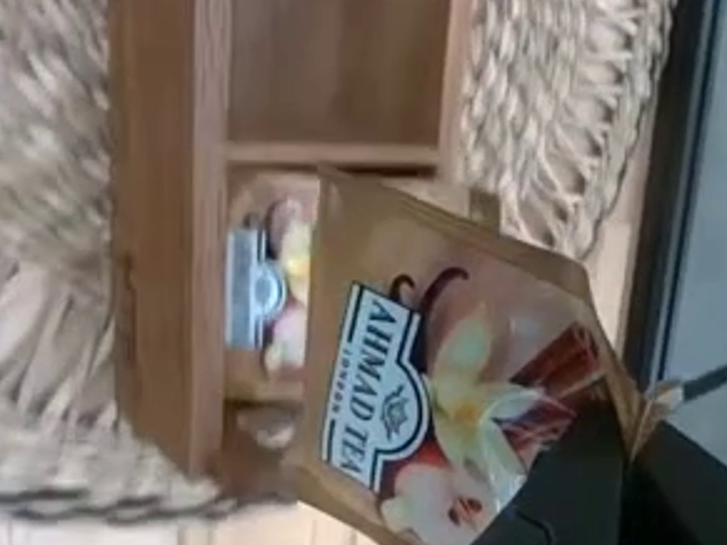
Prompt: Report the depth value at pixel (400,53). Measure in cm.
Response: Approximately 23.8 cm.

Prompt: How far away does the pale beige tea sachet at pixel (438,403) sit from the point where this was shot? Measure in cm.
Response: It's about 11.7 cm away.

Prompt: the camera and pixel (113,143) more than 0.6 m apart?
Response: no

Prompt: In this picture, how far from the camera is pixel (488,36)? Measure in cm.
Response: Somewhere near 30.1 cm.

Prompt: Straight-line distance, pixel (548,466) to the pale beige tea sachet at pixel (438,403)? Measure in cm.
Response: Looks like 3.4 cm.

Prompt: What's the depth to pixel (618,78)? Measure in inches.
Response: I'd estimate 13.9 in.

